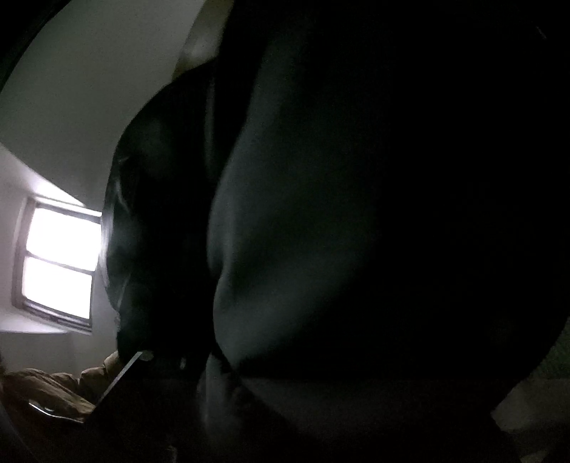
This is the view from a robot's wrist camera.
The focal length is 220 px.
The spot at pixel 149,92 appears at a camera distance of 50.3 in.
